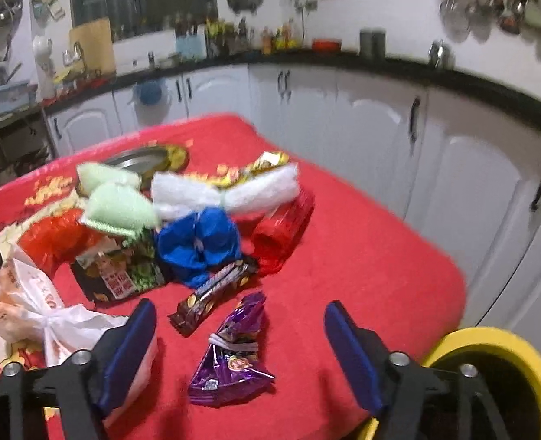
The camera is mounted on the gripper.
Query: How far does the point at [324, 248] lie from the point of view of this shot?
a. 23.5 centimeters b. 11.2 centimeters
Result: a
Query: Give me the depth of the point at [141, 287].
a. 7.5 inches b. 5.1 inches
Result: a
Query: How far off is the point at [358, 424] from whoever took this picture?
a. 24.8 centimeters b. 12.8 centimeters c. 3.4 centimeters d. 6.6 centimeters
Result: b
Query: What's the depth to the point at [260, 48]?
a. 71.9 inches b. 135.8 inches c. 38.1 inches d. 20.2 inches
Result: a
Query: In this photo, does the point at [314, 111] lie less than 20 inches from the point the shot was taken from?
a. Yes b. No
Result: b
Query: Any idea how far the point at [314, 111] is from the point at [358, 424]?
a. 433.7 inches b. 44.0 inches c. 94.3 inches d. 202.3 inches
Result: b
